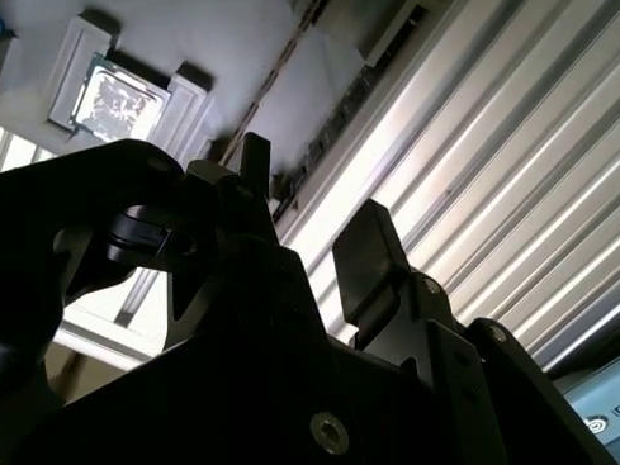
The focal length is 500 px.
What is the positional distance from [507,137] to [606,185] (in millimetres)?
64

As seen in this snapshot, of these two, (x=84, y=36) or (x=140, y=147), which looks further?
(x=84, y=36)

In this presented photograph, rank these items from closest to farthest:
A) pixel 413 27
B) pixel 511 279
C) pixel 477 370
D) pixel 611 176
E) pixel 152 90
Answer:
pixel 477 370 < pixel 413 27 < pixel 152 90 < pixel 611 176 < pixel 511 279

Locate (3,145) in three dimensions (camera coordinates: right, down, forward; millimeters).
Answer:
(-156, -44, 245)

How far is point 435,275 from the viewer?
0.297 metres

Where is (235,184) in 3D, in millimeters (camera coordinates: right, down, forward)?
(-18, -11, 117)

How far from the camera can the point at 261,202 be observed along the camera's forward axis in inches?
4.54

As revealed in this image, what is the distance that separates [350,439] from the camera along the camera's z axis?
0.064 m

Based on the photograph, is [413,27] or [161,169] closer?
[161,169]

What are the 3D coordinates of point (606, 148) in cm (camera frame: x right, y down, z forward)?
(15.1, -4.3, 25.9)

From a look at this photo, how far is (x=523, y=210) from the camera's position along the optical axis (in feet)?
0.909

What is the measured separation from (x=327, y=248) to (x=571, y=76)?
0.149 metres

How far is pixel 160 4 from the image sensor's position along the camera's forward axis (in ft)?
0.687

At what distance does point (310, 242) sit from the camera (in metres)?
0.283

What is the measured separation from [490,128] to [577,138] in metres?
0.046

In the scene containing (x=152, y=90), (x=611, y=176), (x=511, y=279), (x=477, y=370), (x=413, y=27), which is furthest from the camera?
(x=511, y=279)

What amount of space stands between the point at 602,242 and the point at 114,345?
302 mm

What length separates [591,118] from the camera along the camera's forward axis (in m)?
0.250

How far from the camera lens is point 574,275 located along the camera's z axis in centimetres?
30.3

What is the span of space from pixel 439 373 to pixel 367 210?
0.233 feet

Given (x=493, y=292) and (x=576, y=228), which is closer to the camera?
(x=576, y=228)

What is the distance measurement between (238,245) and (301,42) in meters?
0.152

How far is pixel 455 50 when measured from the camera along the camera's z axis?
0.231 meters
